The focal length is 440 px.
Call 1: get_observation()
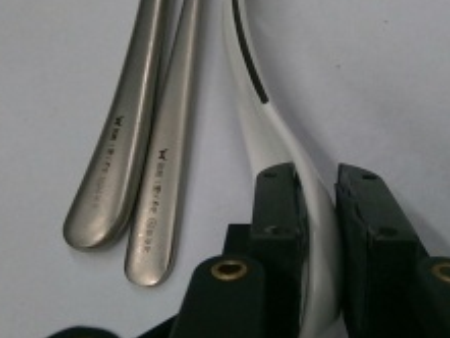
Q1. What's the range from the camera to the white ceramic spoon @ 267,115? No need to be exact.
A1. Around 0.11 m

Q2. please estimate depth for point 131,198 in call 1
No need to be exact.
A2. Around 0.13 m

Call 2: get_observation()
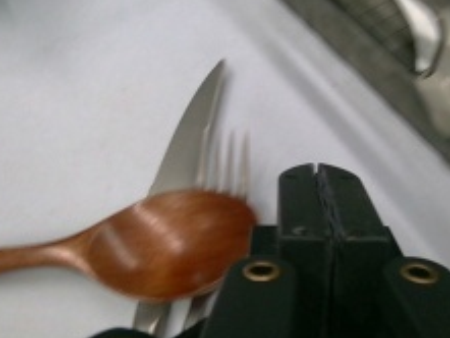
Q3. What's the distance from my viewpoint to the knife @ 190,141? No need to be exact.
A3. Around 0.20 m

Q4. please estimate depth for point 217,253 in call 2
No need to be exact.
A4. Around 0.15 m

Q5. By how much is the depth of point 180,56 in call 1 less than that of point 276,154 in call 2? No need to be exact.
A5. 0.05 m

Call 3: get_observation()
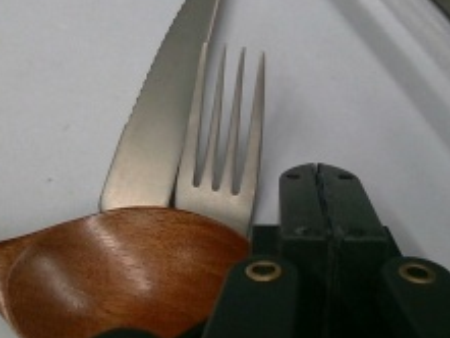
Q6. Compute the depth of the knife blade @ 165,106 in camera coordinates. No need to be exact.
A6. Around 0.14 m

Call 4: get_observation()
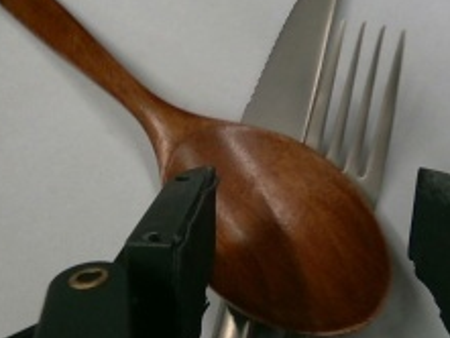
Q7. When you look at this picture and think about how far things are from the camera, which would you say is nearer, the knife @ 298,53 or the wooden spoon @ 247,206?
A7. The wooden spoon

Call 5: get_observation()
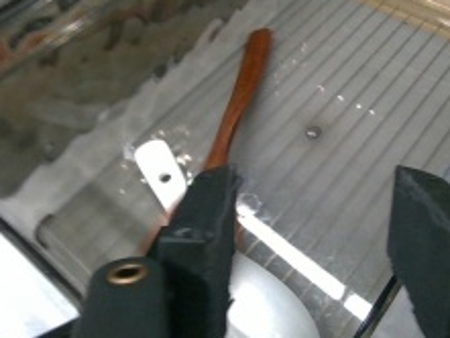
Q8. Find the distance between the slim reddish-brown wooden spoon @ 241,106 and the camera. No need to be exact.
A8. Around 0.24 m

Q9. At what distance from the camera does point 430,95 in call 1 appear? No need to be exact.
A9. Around 0.12 m

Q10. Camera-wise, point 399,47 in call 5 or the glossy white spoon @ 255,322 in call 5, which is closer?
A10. The glossy white spoon @ 255,322 in call 5

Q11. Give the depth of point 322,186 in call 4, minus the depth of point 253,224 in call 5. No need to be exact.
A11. -0.11 m

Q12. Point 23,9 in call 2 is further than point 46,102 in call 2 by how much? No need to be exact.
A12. Around 0.04 m

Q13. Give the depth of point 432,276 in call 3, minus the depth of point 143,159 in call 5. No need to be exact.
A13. -0.16 m

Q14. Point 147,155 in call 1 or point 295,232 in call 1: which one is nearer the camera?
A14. Point 295,232 in call 1

